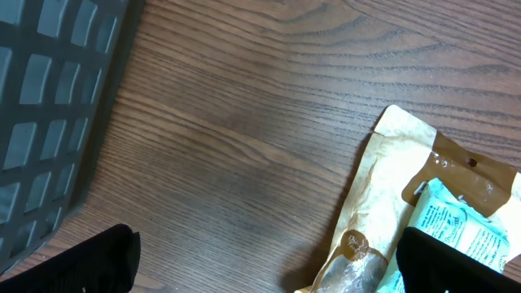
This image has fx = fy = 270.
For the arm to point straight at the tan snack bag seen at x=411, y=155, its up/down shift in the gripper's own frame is 2.3 cm down.
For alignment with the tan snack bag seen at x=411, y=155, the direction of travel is right.
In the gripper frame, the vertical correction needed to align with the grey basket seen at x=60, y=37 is 6.3 cm up.
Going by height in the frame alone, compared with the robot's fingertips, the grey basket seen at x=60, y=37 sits higher.
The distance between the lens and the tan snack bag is 20.4 cm.
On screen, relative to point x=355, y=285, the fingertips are higher.
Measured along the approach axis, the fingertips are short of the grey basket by 8.3 cm.
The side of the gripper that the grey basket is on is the left.
